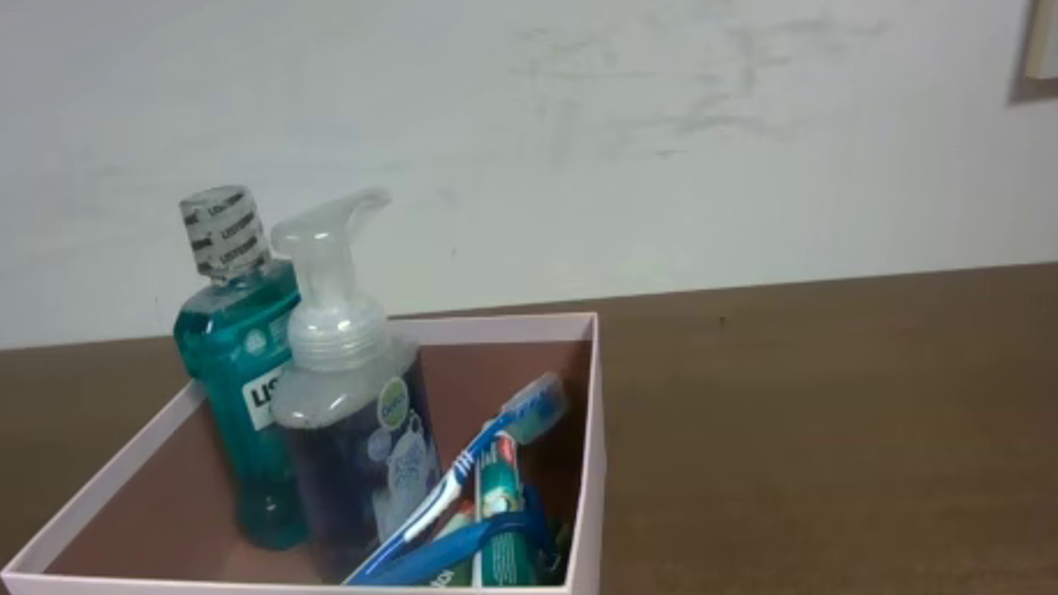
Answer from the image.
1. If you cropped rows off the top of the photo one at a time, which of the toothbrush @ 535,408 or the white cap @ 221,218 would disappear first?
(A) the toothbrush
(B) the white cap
(B)
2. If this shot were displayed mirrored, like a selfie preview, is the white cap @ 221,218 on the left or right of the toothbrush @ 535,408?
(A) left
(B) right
(B)
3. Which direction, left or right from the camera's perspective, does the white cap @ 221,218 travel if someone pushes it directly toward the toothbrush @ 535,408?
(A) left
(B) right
(B)
